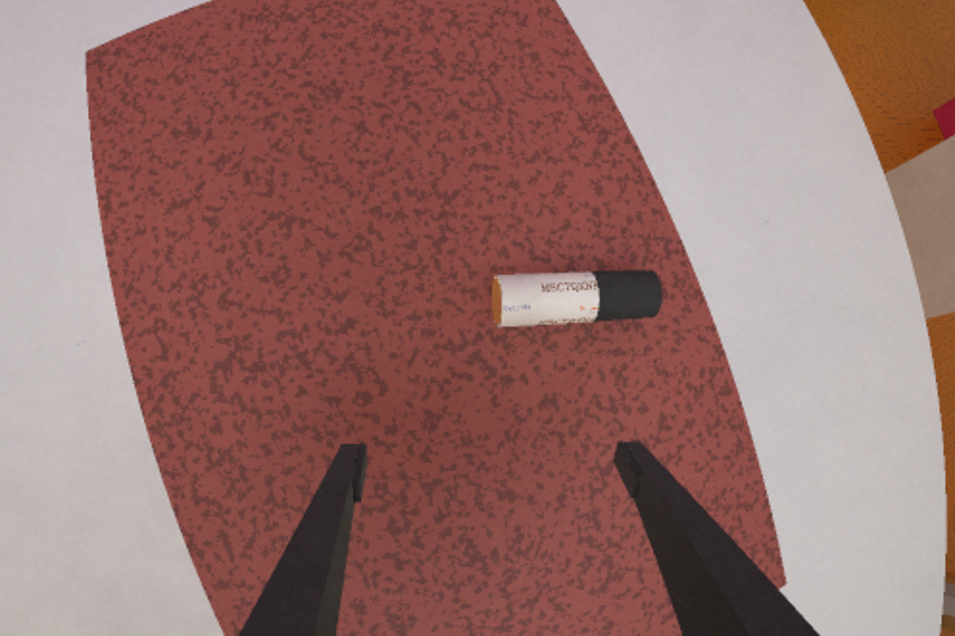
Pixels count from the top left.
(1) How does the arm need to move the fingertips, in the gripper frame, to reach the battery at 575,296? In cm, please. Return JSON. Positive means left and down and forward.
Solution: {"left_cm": -4.0, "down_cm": -1.9, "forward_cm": 7.6}
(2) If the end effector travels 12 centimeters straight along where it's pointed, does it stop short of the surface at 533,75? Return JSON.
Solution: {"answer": true}
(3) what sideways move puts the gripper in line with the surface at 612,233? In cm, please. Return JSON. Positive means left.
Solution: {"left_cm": -6.6}
